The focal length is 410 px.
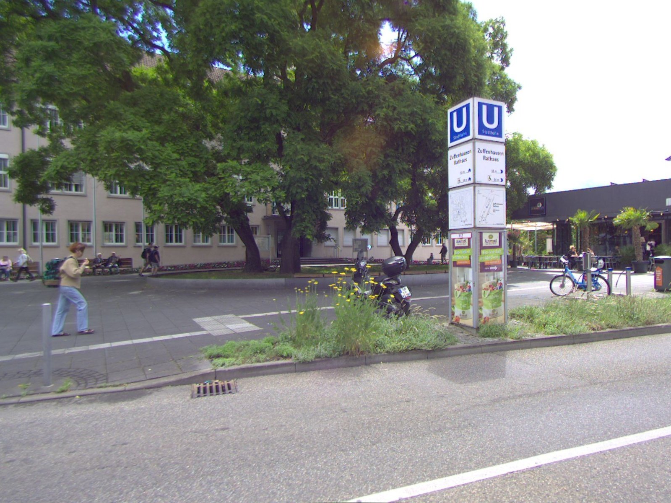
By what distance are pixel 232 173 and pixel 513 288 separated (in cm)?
938

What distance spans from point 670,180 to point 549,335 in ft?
59.2

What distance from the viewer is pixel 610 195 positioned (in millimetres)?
21264

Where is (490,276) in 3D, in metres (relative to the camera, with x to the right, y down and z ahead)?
(2.81, 0.43, 7.31)

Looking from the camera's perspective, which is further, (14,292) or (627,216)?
(627,216)

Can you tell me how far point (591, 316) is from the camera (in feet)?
25.8

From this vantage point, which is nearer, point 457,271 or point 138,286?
point 457,271

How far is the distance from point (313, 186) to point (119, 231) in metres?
22.1

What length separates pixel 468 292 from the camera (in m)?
7.30

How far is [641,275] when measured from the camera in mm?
16468

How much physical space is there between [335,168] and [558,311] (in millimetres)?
7161

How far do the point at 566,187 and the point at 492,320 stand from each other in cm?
1951

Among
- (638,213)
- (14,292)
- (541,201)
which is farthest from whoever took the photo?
(541,201)

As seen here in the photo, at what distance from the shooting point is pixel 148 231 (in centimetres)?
3044

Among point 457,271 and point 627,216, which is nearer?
point 457,271

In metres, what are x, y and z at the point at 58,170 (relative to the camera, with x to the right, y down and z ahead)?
(-7.22, -2.04, 11.23)

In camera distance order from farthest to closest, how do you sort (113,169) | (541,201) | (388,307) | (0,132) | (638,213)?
(0,132)
(541,201)
(638,213)
(113,169)
(388,307)

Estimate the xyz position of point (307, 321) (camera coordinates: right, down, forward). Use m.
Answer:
(-0.44, 1.04, 6.45)

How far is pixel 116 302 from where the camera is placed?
37.5ft

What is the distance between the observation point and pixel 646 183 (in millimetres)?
19951

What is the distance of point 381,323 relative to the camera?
6.87 metres

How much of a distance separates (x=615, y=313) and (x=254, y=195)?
8934mm

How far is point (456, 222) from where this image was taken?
7489 mm
